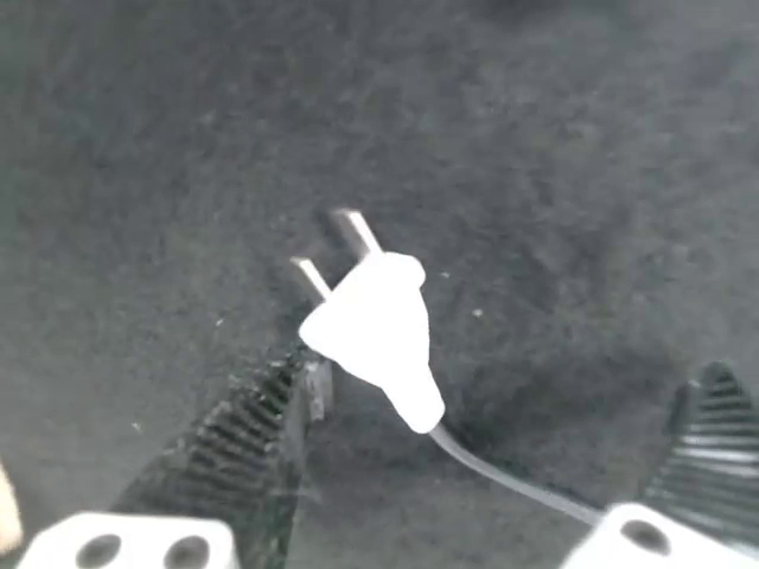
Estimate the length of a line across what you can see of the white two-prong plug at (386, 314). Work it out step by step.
Real size ≈ 2.6 cm
Edge pixels: (343, 368), (423, 269)
Size in the image = √((423 − 343)² + (368 − 269)²) = 127 px
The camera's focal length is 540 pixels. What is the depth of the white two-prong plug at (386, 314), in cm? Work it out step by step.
Depth = focal length × real size ÷ size in the image = 540 × 2.6 ÷ 127 = 11.1 cm
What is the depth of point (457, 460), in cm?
13.0
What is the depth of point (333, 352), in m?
0.11
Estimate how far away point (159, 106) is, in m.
0.09
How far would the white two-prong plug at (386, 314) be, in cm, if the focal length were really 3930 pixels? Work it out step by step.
Depth = focal length × real size ÷ size in the image = 3930 × 2.6 ÷ 127 = 80.5 cm
